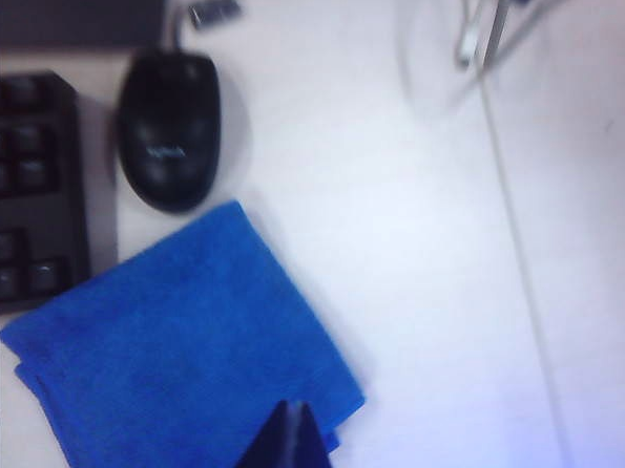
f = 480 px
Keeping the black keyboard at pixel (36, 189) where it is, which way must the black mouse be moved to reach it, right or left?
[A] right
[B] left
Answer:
B
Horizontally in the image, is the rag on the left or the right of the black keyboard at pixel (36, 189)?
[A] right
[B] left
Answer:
A
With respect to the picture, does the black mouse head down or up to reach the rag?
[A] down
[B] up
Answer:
A
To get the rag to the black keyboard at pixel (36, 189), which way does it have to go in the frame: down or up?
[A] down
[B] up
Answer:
B
